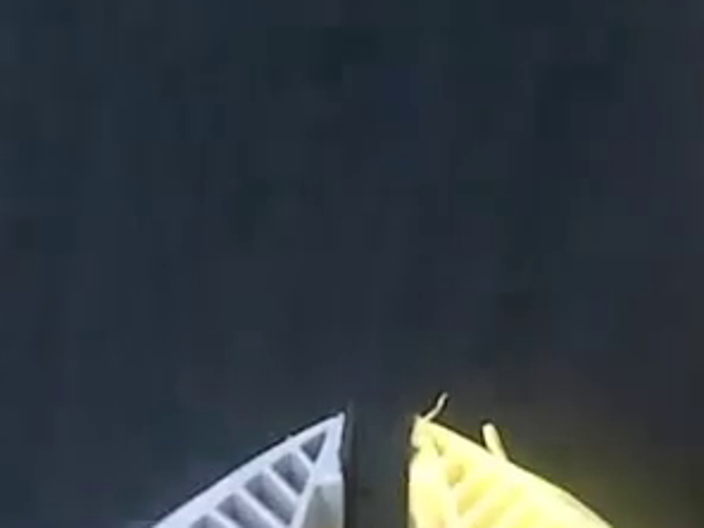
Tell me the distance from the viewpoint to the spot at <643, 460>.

approximately 16.6 centimeters

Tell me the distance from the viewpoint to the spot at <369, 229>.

approximately 17.6 centimeters

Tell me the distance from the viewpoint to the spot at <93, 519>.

approximately 15.8 centimeters

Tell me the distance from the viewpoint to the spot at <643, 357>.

approximately 17.2 centimeters

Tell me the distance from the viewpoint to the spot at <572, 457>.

approximately 16.5 centimeters

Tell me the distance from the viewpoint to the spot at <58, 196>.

approximately 17.4 centimeters

